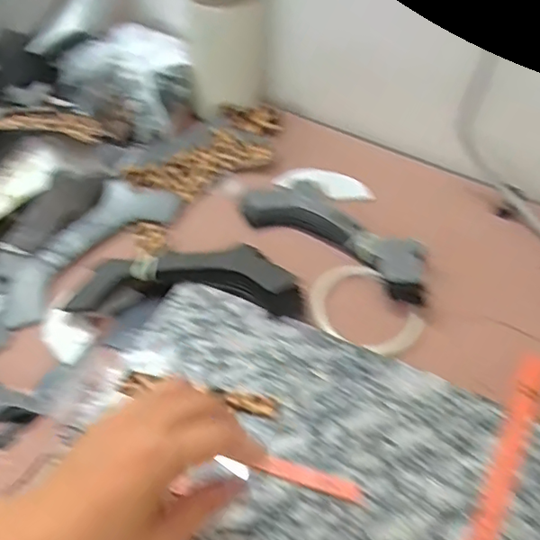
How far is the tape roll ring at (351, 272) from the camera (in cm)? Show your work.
Edges: (321, 274), (402, 353)
Actual span ≈ 9.8 cm
Span in the image = √((402 − 321)² + (353 − 274)²) = 113 px
Focal length ≈ 540 px
Depth = focal length × actual span / span in the image = 540 × 9.8 / 113 = 46.8 cm
